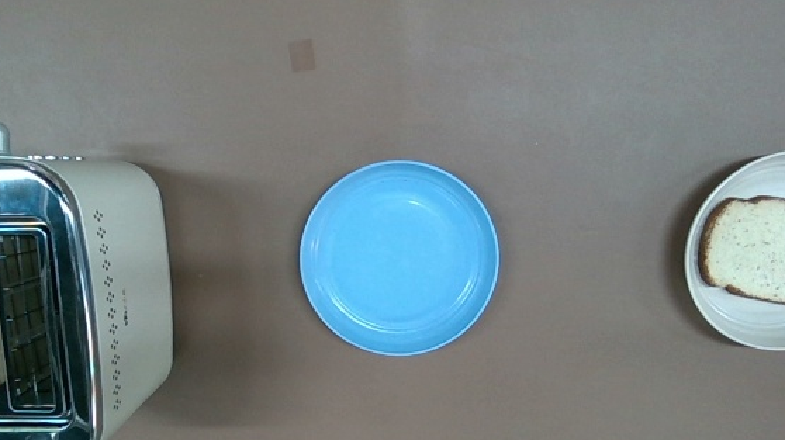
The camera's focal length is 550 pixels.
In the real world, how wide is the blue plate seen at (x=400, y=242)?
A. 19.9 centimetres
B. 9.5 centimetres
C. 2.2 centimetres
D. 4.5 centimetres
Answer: A.
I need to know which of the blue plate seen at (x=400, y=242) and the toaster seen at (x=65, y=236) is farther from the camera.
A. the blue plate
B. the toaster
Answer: A.
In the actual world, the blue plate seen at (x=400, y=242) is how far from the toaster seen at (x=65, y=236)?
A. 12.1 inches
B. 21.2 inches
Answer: A.
